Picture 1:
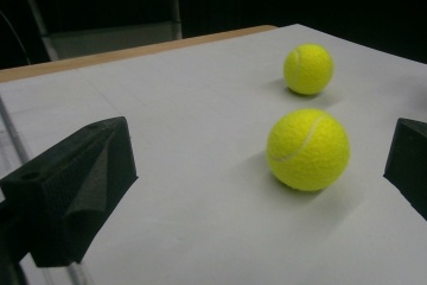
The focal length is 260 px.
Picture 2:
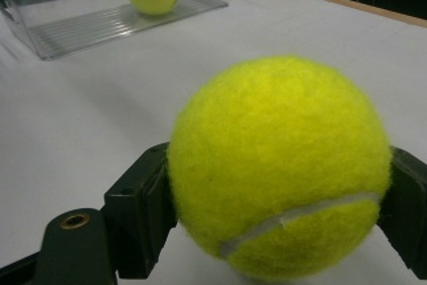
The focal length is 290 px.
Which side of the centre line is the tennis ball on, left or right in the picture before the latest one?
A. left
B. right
B
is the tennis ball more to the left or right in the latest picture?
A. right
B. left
A
